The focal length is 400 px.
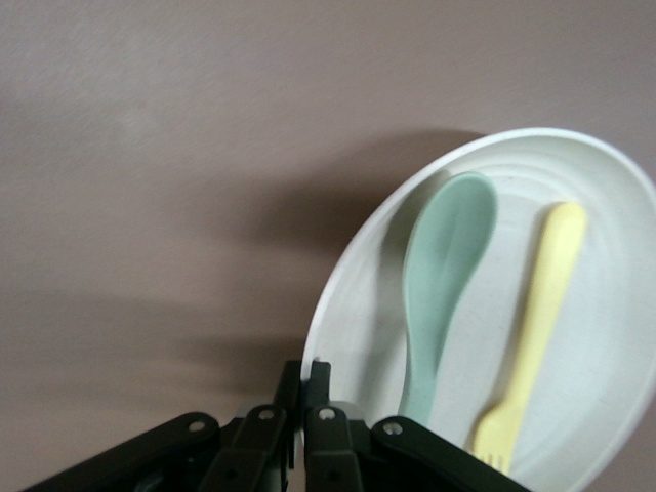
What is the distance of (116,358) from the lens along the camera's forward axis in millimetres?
183

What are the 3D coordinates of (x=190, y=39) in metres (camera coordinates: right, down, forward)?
(-0.056, -0.084, 0.157)

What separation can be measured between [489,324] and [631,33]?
0.150 m

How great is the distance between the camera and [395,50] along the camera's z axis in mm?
169

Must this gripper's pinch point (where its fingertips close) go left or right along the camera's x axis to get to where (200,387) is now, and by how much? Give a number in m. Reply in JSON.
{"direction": "left", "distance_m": 0.053}

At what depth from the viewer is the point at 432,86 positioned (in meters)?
0.175

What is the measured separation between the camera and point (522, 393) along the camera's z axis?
19.6 centimetres

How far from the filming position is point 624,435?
8.01 inches

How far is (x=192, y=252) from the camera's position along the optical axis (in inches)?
6.97

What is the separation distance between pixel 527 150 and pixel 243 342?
150 mm

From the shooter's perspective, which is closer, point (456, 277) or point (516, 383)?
point (456, 277)

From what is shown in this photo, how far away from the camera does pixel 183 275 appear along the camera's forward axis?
0.179 m

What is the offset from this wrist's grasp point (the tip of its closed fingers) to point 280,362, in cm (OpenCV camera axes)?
(-1.5, -0.7, 3.2)

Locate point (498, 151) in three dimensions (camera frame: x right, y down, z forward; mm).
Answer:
(64, -38, 152)

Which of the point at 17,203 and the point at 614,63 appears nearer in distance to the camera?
the point at 17,203

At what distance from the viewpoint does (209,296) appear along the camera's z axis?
0.600ft

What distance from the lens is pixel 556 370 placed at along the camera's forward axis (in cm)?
20.3

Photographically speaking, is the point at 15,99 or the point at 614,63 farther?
the point at 614,63

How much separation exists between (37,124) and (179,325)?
0.101 m

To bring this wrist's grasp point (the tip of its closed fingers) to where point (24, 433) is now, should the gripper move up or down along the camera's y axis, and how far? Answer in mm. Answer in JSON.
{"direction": "down", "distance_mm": 24}

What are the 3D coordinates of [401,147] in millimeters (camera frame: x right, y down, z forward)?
(32, -47, 179)

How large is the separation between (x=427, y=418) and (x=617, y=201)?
127 mm

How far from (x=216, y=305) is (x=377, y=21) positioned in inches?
5.64

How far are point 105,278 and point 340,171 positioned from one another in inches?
4.51

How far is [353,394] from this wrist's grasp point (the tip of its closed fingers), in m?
0.022
